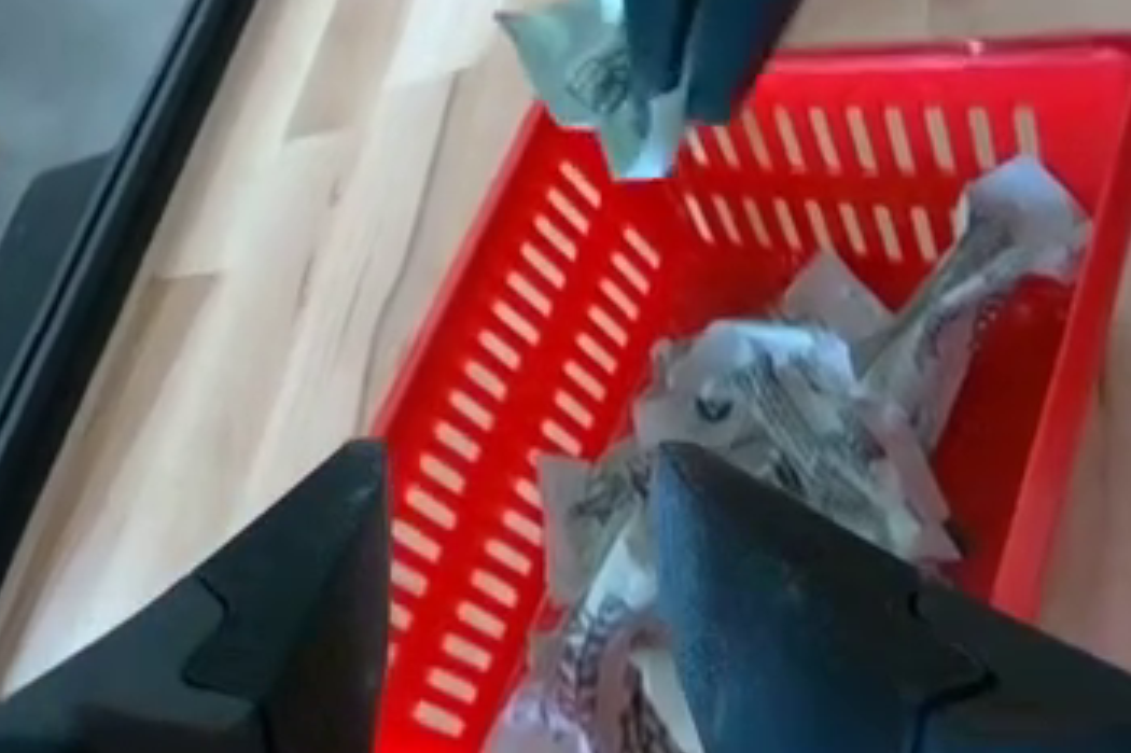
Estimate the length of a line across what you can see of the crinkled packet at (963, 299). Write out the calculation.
Physical size ≈ 4.6 cm
Opposite edges: (885, 398), (1058, 181)
Size in pixels = √((1058 − 885)² + (398 − 181)²) = 278 px
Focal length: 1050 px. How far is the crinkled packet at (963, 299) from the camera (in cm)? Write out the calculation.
Depth = focal length × physical size ÷ size in pixels = 1050 × 4.6 ÷ 278 = 17.4 cm
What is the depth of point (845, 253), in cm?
21.7
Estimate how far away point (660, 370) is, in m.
0.216
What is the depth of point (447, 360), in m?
0.206
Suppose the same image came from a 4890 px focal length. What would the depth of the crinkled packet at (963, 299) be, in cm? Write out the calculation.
Depth = focal length × physical size ÷ size in pixels = 4890 × 4.6 ÷ 278 = 80.9 cm
